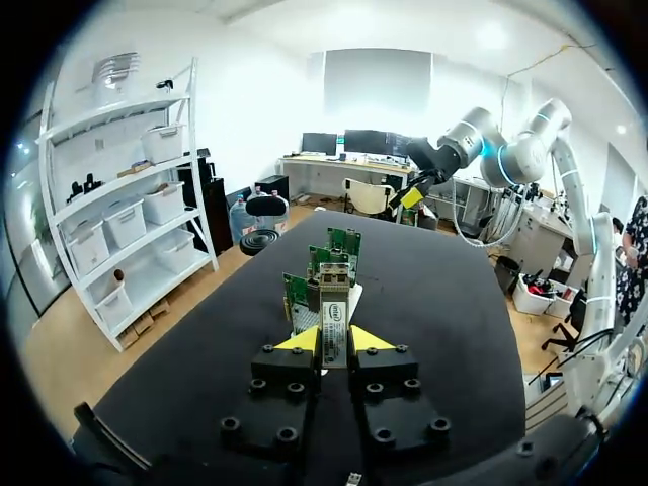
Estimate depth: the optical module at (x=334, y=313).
~0.11 m
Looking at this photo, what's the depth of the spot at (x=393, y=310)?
~0.41 m
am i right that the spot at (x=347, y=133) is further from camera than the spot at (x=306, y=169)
no
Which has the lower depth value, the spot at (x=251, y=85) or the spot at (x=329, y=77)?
the spot at (x=251, y=85)
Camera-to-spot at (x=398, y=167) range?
~2.43 m
